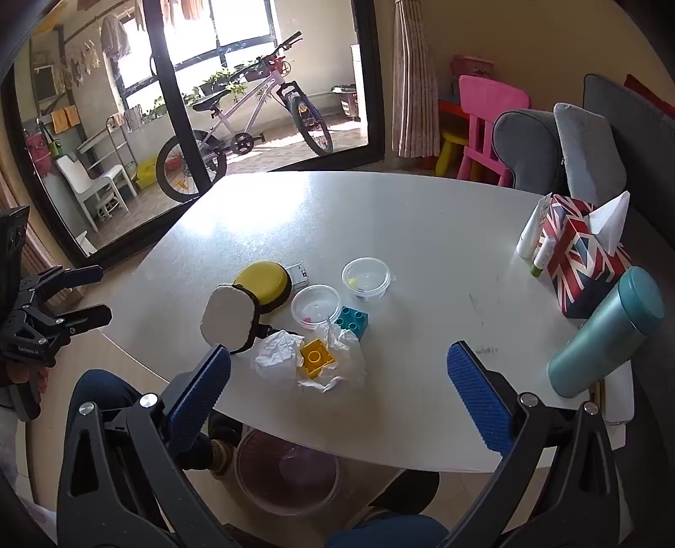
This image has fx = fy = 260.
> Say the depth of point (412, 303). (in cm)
about 31 cm
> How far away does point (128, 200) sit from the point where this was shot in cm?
about 201 cm
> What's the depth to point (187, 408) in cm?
about 7 cm
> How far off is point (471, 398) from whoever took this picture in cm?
about 8 cm
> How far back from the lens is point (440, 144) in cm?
about 128 cm
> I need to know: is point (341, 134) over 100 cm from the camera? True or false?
true
